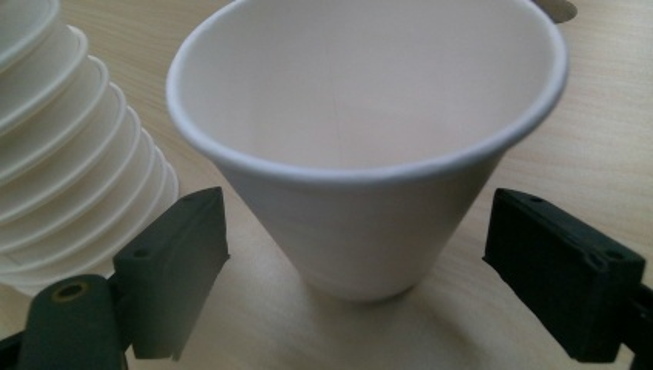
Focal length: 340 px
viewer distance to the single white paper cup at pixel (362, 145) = 14.2 centimeters
